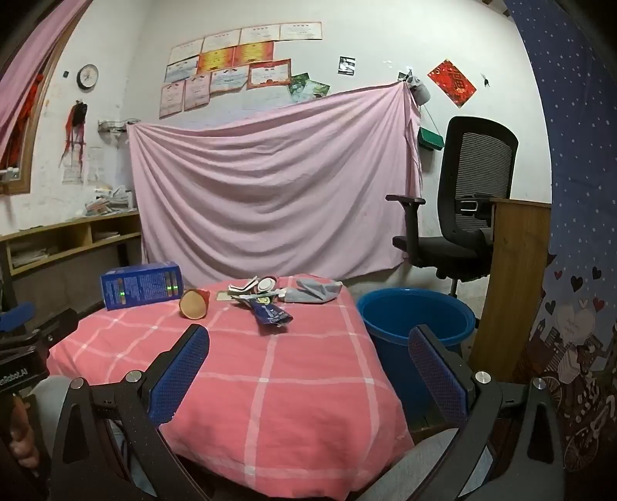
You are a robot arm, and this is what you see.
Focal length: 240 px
The pink checked cloth at pixel (x=270, y=362) sits 23.7 centimeters from the camera.
In terms of distance to the camera, between the blue bucket at pixel (x=417, y=314) and the black office chair at pixel (x=459, y=200) the larger belongs to the black office chair.
In the depth comparison of the red paper cup at pixel (x=194, y=303) and the spot at pixel (x=448, y=389), the closer one is the spot at pixel (x=448, y=389).
Measured point to point, the blue foil wrapper at pixel (x=270, y=313) and the spot at pixel (x=251, y=177) are 103.2 centimeters apart.
The distance from the camera to the wooden panel at pixel (x=509, y=285) is 53.2 centimeters.
The spot at pixel (x=182, y=115) sits 116.7 centimeters from the camera.
From the camera's viewpoint, the farther of the blue foil wrapper at pixel (x=270, y=313) and the grey rag at pixel (x=318, y=290) is the grey rag.
